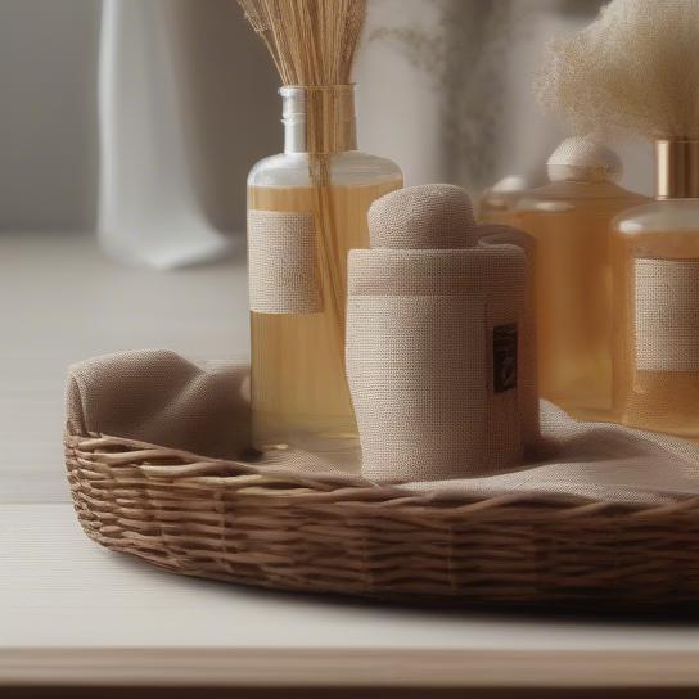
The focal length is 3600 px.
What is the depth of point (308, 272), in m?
1.276
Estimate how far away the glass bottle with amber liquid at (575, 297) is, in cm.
130.2
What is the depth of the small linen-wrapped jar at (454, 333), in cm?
119.2
